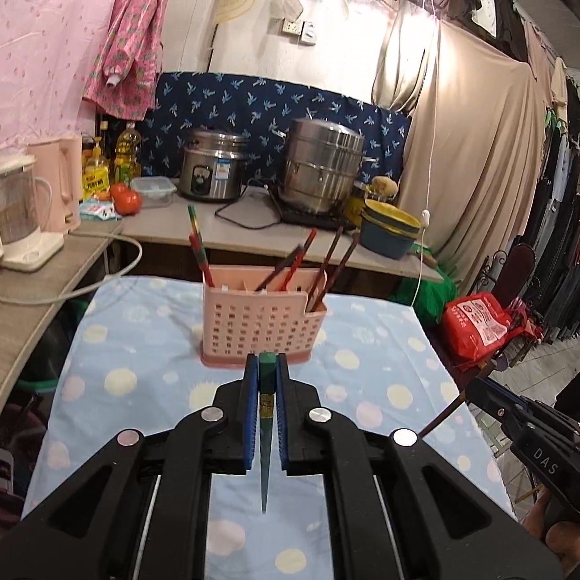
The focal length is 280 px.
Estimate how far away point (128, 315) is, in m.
0.47
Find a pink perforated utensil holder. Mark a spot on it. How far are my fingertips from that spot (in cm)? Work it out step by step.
Where the fingertips would meet: pixel (265, 360), depth ≈ 13.1 cm
Pink perforated utensil holder: pixel (244, 321), depth ≈ 37.4 cm
Ahead = object depth − fingertip depth = 37.4 − 13.1 = 24.3 cm
Right of the fingertips ≈ -2.9 cm
Down from the fingertips ≈ 0.8 cm
Total distance = √(ahead² + right² + down²) = √(24.3² + (-2.9)² + 0.8²) = 24.5 cm
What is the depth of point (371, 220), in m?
0.83
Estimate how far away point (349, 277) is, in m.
0.96
